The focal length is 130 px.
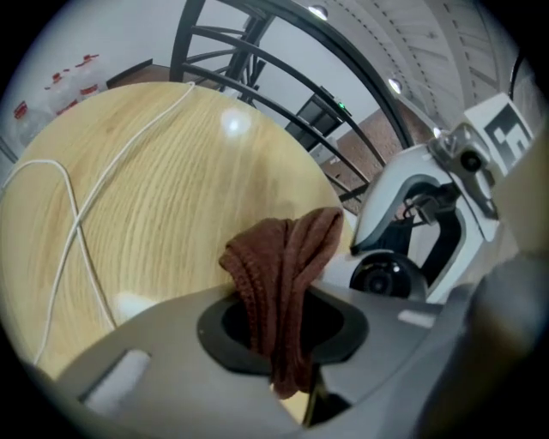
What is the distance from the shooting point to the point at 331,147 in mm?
629

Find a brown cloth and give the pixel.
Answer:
[287,256]
